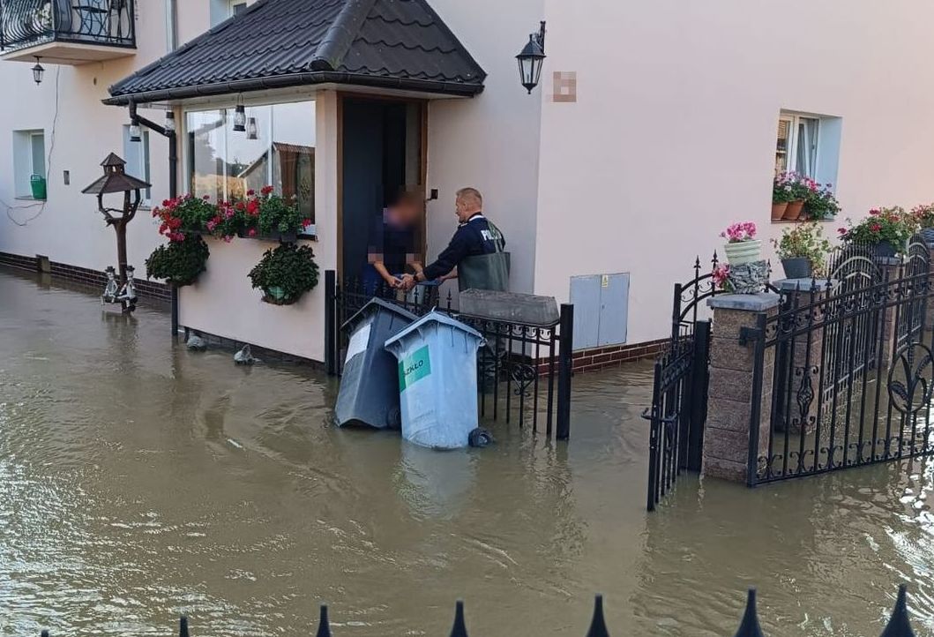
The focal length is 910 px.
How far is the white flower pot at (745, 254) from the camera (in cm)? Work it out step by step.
Edge pixels: (725, 255), (761, 250)
True size ~ 24.2 cm
Size in pixels = sqrt((761 - 725)**2 + (255 - 250)**2) = 36 px
Depth = focal length * true size / size in pixels = 910 * 24.2 / 36 = 611.7 cm
